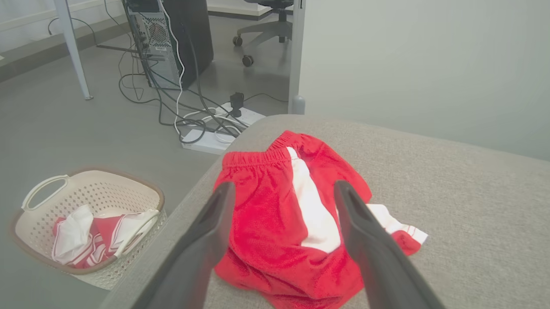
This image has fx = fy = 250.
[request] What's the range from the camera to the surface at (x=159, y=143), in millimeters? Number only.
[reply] 1038
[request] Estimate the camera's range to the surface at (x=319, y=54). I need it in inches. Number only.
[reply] 25.7
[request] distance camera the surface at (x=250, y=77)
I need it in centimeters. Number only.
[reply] 145.6
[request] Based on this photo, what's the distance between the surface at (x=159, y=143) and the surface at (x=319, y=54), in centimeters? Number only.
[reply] 72.6
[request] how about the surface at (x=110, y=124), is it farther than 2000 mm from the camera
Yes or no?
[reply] No.
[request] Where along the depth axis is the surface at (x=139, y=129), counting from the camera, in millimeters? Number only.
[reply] 1106
